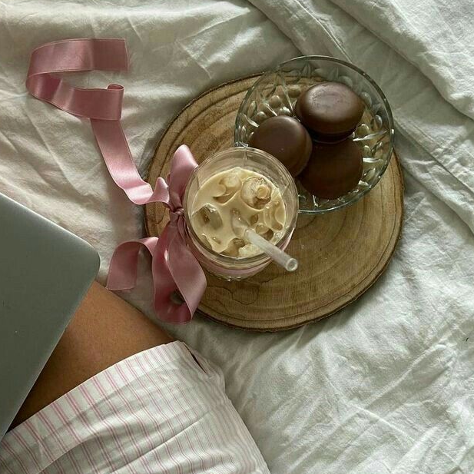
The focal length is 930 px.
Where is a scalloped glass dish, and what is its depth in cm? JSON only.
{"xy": [284, 101], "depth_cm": 77.1}
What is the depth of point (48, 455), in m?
0.65
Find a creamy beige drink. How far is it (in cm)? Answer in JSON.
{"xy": [237, 211], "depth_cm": 70.5}
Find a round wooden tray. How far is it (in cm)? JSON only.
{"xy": [313, 241], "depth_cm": 76.2}
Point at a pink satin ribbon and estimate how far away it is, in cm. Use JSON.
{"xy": [124, 170], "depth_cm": 76.5}
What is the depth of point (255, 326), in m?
0.76
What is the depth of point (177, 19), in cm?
77.6
